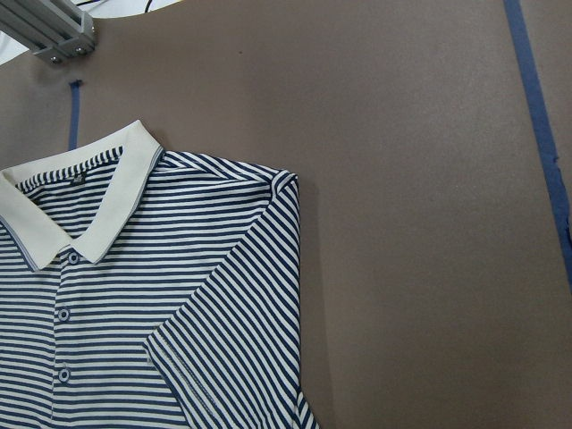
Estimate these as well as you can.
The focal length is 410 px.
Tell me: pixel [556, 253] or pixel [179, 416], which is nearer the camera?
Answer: Pixel [556, 253].
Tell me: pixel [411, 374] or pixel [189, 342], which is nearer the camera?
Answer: Pixel [411, 374].
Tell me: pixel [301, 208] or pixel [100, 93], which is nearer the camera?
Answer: Pixel [301, 208].
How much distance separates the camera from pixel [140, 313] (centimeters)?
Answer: 34.1 cm.
